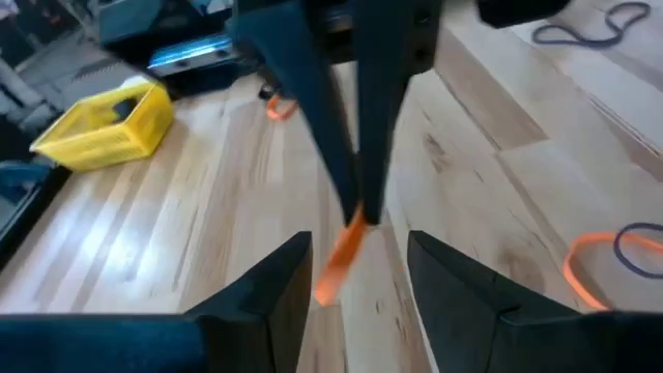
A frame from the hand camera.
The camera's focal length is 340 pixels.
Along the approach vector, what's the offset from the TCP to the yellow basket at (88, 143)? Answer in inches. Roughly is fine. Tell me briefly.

Approximately 12 inches.

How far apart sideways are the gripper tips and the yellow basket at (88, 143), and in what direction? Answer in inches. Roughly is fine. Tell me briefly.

Approximately 12 inches left.

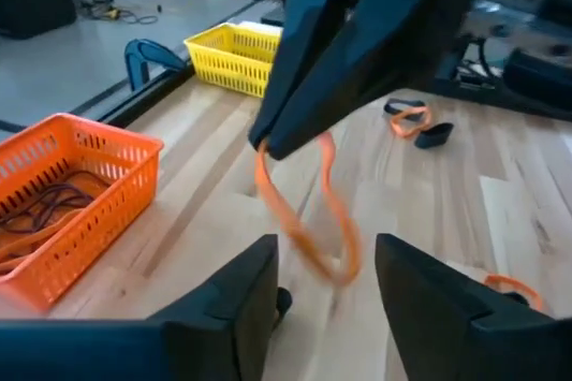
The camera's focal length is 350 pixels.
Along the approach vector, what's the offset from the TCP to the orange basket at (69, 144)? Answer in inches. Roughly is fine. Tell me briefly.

Approximately 8 inches.

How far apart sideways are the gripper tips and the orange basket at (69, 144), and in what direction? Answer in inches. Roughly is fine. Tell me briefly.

Approximately 9 inches left.

